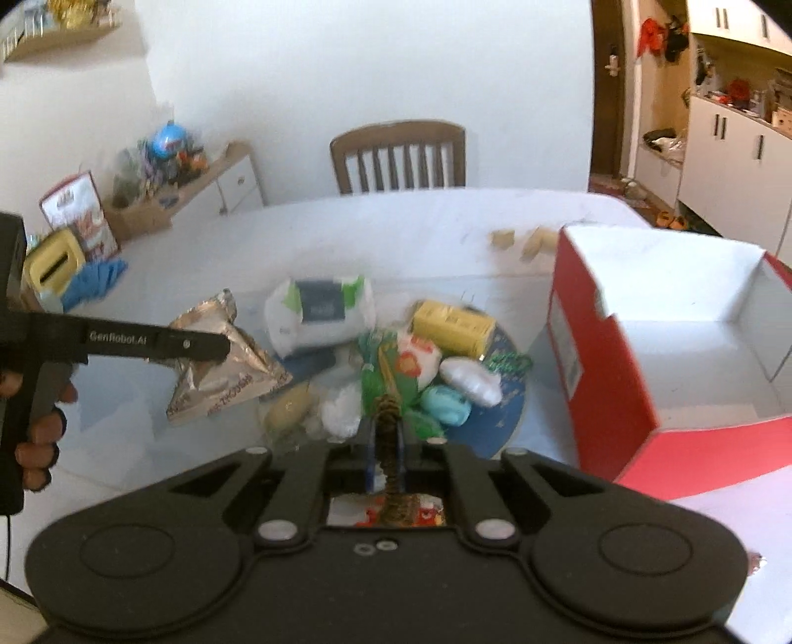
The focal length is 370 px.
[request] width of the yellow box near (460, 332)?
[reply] My estimate is 4.3 cm.
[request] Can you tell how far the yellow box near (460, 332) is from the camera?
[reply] Roughly 31.7 cm.
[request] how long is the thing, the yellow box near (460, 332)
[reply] 7.4 cm.
